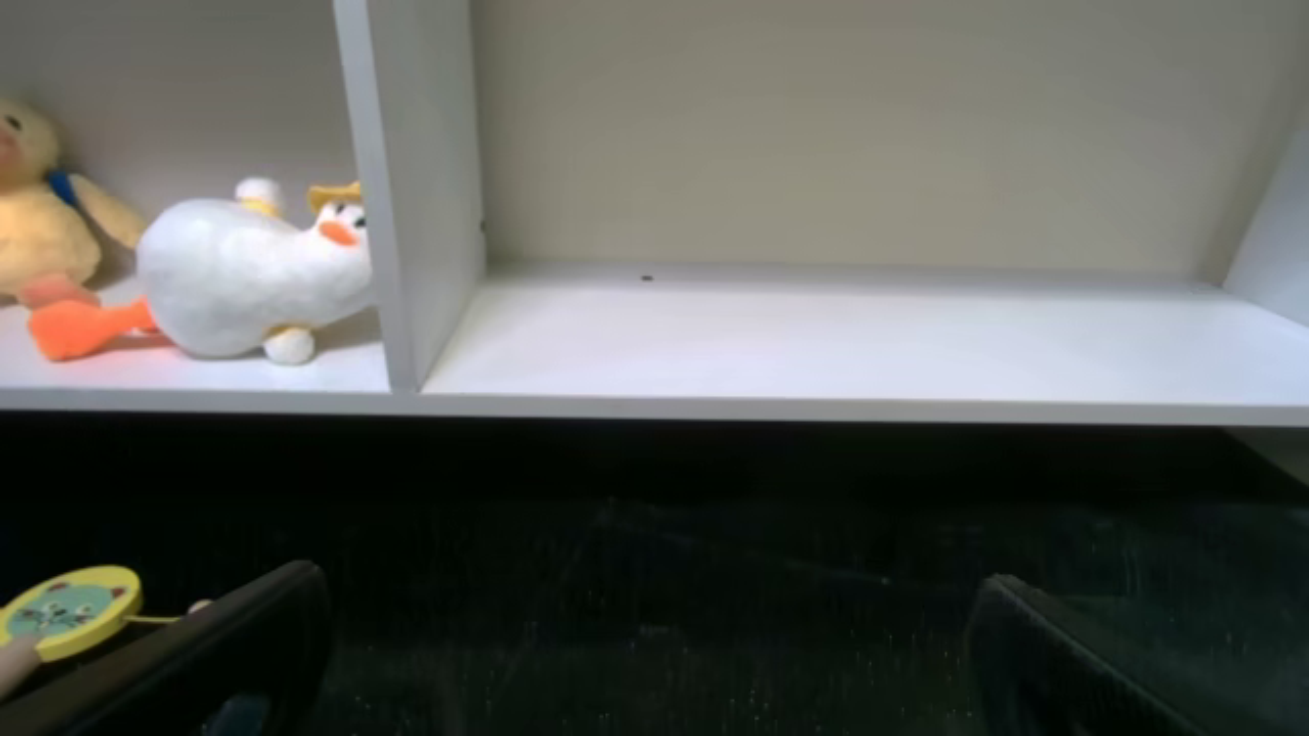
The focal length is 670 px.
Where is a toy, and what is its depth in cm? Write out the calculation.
Pixel: (252, 279)
Opposite edges: (199, 355), (202, 202)
Apparent size = √((202 - 199)² + (355 - 202)²) = 153 px
Physical size ≈ 7.6 cm
Distance from the camera = focal length · physical size / apparent size = 670 · 7.6 / 153 = 33.3 cm
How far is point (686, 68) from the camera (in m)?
0.43
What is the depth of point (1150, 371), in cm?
35.7
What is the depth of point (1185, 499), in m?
0.41
